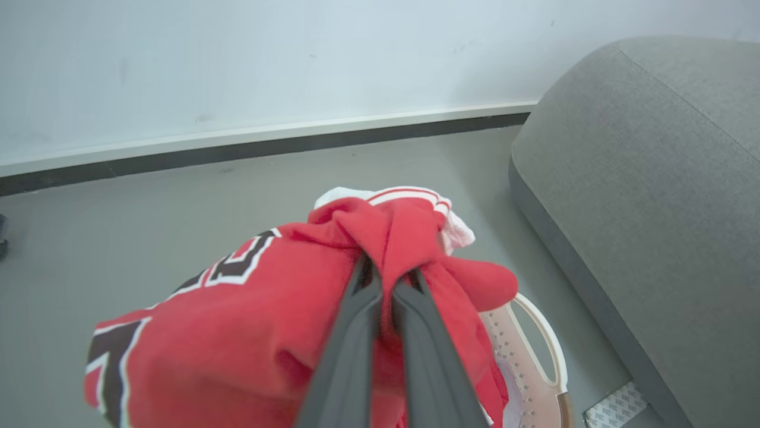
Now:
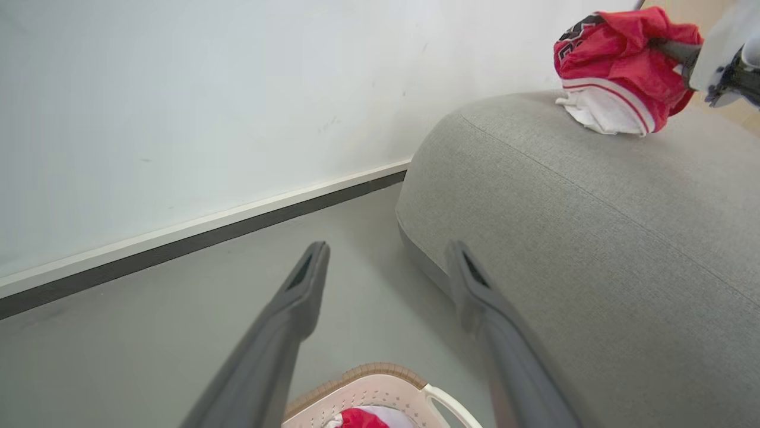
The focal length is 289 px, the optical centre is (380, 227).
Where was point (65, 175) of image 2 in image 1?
[251, 60]
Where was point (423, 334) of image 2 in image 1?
[507, 266]
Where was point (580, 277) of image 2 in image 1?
[703, 236]
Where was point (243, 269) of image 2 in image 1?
[361, 172]
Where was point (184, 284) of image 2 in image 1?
[315, 172]
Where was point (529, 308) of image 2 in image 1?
[632, 259]
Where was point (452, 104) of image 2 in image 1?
[605, 44]
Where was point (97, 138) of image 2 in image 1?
[279, 31]
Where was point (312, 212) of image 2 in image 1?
[425, 136]
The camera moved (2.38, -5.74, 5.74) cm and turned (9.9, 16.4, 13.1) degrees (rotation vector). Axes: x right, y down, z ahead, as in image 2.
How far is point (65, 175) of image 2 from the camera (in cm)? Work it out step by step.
Same point in image 1: (251, 60)
Lens distortion: too large to triangulate
Depth by eye ≈ 34.0 cm
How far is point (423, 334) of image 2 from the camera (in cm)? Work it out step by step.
Same point in image 1: (507, 266)
Lens distortion: small
Without the rotation = (507, 266) rotated by (-9.9, -16.4, -13.1) degrees = (430, 293)
Disparity in y = 293 - 334 = -41 px
Pixels from centre = 293 - 227 = 66 px
Depth = (focal length * move down - pixels from centre * move ahead) / disparity = (289 * (-5.74) - 66 * 5.74) / (-41) = (-1658.86 - 378.84) / (-41) = -2037.7 / (-41) = 49.7 cm
